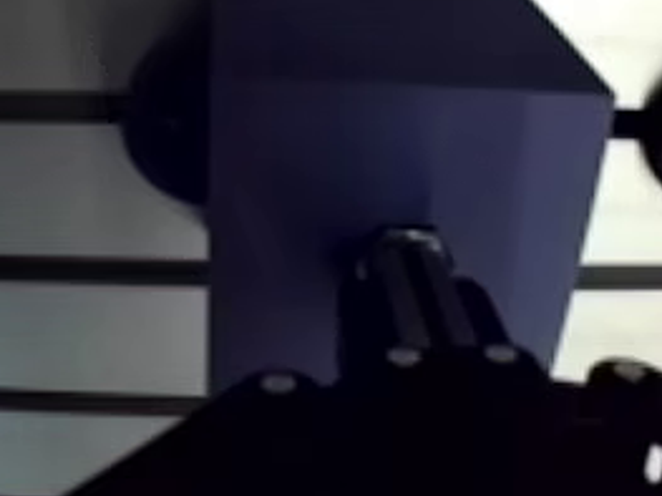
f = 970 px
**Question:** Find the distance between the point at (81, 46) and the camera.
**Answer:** 22.8 centimetres

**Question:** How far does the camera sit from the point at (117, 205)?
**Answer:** 25.4 centimetres

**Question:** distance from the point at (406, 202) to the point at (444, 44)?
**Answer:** 3.3 centimetres

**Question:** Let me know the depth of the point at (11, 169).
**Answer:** 24.5 centimetres

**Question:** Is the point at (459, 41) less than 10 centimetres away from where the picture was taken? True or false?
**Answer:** false

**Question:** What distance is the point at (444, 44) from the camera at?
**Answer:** 18.6 centimetres

